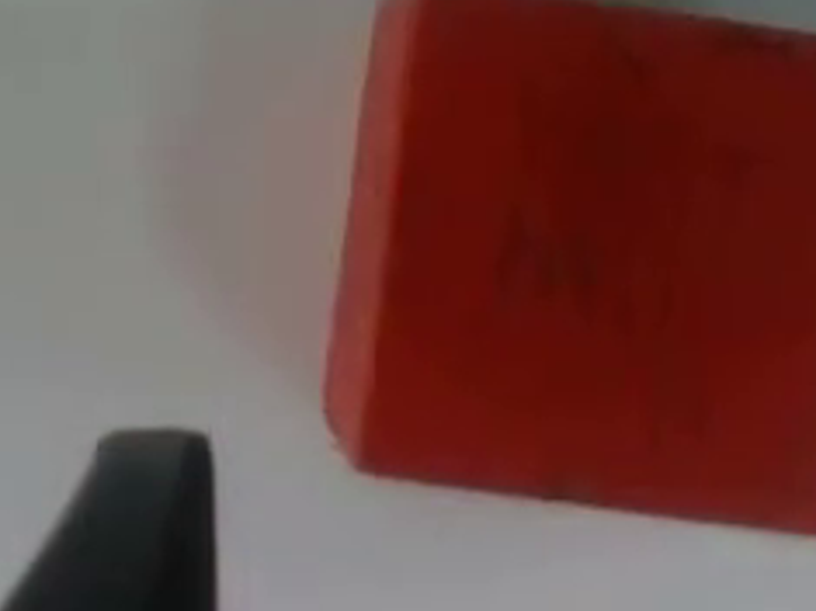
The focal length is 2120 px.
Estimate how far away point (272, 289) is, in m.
0.255
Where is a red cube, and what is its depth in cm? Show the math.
Pixel: (612, 251)
Opposite edges: (575, 501), (643, 9)
Apparent span = √((643 − 575)² + (501 − 9)²) = 497 px
True span ≈ 4.9 cm
Depth = focal length × true span / apparent span = 2120 × 4.9 / 497 = 20.9 cm
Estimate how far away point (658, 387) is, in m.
0.208
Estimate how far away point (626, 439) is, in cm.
20.8
